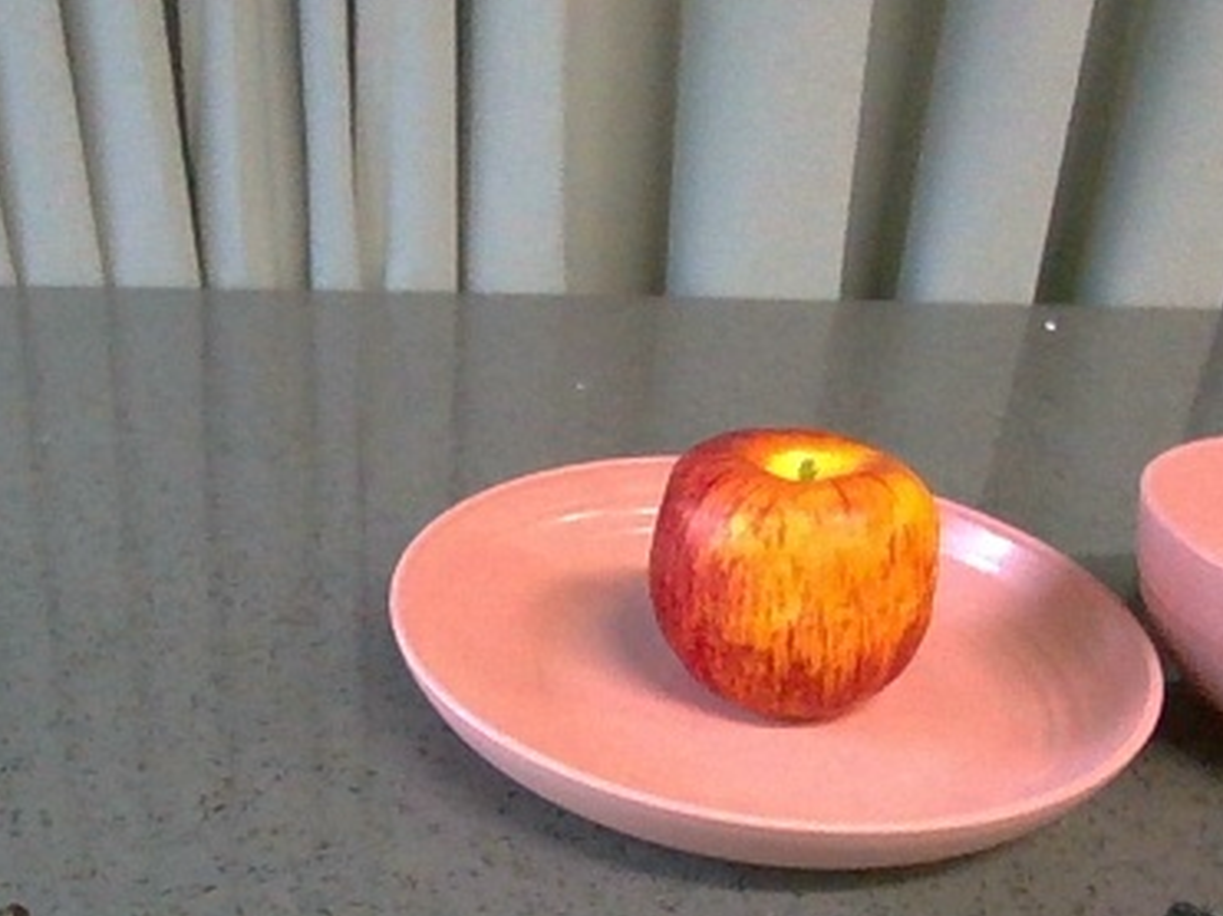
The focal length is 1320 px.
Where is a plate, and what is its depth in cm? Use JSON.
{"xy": [538, 667], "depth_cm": 35.9}
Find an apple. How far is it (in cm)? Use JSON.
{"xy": [792, 571], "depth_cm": 30.2}
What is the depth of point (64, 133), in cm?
67.4
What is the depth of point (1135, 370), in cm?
62.9
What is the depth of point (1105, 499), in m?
0.49
